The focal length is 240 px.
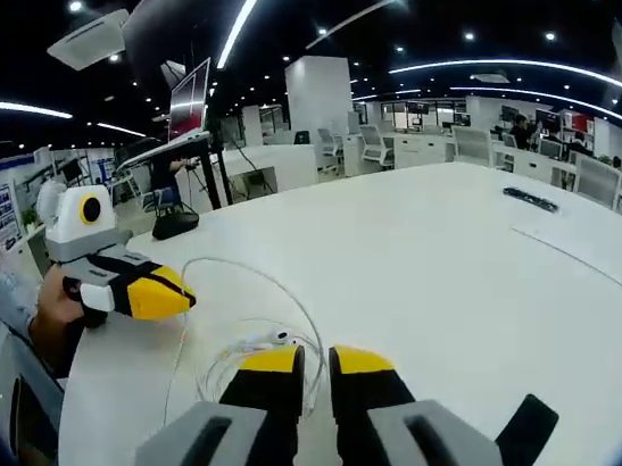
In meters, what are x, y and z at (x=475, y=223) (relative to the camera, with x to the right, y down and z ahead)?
(0.278, -0.020, 0.339)

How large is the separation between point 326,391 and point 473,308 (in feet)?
0.482

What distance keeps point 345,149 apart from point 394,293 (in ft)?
12.899

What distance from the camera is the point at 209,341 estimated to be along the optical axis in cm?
17.0

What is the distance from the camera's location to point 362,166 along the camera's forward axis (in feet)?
11.865

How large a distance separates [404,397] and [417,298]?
147 mm

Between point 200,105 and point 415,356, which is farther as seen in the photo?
point 200,105

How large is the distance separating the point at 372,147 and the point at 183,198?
8.592 feet

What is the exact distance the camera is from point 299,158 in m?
2.080

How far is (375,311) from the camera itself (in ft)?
0.622

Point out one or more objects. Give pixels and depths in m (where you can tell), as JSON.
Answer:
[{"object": "black Velcro strap", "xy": [528, 423]}, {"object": "white table", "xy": [431, 269], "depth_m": 0.236}, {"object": "white wired earphones", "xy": [251, 344], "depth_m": 0.166}]

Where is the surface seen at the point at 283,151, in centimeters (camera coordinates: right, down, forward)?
(-23.9, -71.0, 201.5)

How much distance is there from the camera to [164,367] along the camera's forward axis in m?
0.141

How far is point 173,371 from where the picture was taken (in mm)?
139

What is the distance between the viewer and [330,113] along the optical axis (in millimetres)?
4427

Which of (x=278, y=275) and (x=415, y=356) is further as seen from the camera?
(x=278, y=275)

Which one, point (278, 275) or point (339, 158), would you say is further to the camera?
point (339, 158)

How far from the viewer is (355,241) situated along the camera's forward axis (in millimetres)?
314
